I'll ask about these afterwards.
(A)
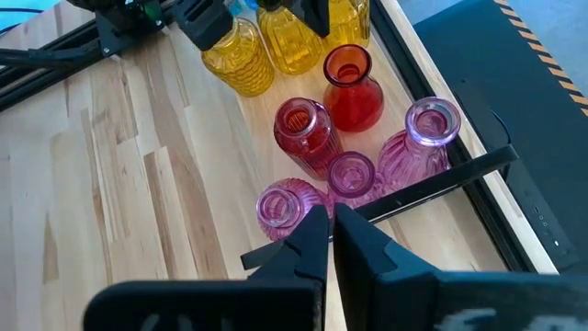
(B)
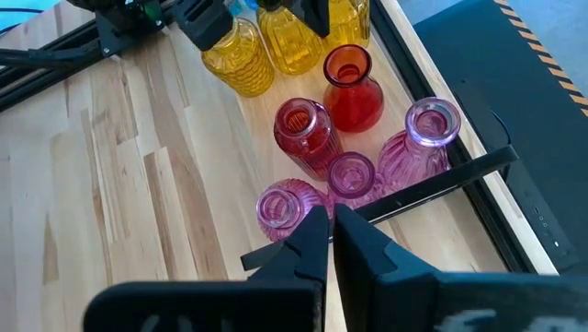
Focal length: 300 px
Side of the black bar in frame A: right.
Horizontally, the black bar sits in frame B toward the right.
